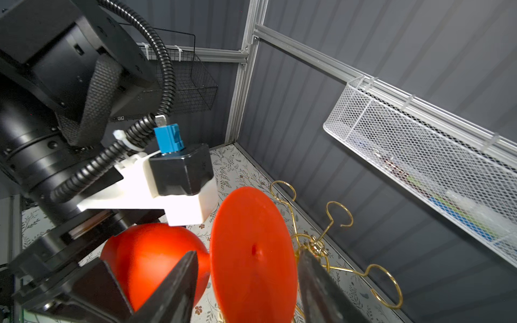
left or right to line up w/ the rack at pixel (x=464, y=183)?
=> I'm going with right.
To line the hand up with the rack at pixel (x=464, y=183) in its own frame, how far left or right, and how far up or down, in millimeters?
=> You'd move 381 millimeters right and 94 millimeters down.
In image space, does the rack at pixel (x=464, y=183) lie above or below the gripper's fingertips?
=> In the image, the rack at pixel (x=464, y=183) is above the gripper's fingertips.
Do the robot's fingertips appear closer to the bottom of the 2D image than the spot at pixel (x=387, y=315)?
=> No.
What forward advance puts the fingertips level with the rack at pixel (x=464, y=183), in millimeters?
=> Around 199 millimeters to go.
